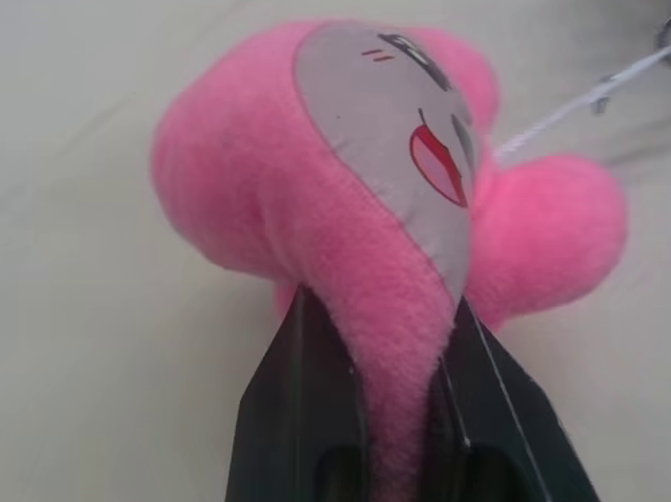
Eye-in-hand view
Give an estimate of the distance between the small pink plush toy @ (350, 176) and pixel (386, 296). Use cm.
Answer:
About 1.6 cm.
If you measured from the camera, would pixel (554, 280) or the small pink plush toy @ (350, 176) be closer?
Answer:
I'd say the small pink plush toy @ (350, 176).
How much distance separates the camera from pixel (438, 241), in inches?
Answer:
Somewhere near 2.7 in.
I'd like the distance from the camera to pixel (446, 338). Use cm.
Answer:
Pixel (446, 338) sits about 6.6 cm away.
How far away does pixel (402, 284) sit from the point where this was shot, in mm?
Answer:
64 mm from the camera.
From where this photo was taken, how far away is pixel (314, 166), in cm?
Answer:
Approximately 7.0 cm.
